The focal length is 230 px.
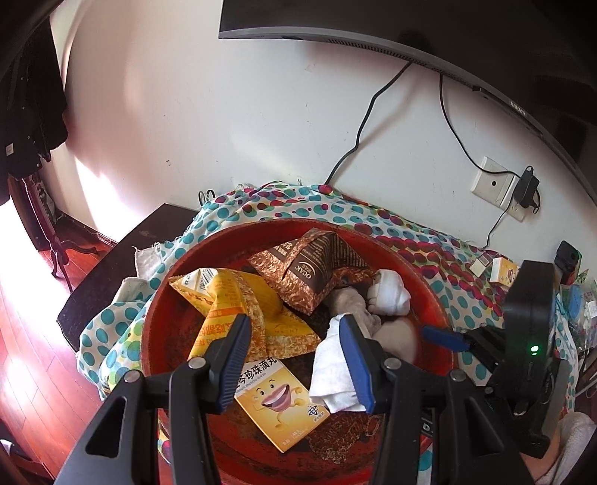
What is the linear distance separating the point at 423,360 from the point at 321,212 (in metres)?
0.307

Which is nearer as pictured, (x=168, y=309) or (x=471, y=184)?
(x=168, y=309)

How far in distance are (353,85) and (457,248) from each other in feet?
1.295

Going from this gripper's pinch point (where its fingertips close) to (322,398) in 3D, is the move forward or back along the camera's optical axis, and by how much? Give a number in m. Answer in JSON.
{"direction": "forward", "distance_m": 0.032}

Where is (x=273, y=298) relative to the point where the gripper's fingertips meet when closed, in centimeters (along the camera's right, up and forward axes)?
(-2.0, -0.5, 8.4)

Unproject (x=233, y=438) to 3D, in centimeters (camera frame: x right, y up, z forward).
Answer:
(-5.5, -16.1, 15.0)

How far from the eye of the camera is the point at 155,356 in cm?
16.7

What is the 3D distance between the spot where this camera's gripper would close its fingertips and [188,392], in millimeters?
81

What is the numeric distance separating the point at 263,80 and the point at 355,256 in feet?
1.276

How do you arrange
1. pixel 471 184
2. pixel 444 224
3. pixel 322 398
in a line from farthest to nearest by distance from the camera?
pixel 444 224
pixel 471 184
pixel 322 398

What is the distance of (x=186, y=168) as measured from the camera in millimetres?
550

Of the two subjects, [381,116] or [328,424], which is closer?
[328,424]

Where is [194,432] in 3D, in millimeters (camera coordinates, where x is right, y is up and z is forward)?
(-26, -46, 43)

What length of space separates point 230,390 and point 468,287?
0.420 meters

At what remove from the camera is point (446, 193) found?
0.391 metres

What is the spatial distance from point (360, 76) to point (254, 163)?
0.301 meters

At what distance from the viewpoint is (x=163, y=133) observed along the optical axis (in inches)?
19.40

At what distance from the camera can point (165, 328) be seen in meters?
0.202

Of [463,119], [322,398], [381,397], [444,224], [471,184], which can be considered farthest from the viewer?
[444,224]

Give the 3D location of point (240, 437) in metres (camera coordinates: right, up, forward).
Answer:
(-0.048, -0.161, 0.152)

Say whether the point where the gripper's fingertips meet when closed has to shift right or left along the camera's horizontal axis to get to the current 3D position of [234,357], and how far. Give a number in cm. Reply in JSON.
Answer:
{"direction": "left", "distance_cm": 2.4}

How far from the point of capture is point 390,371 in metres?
0.070

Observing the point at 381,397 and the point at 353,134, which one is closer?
the point at 381,397

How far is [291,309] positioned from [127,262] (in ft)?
1.543

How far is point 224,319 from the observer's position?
16.6 cm

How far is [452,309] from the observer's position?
0.935 ft

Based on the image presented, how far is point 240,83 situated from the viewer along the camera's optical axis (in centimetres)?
37.1
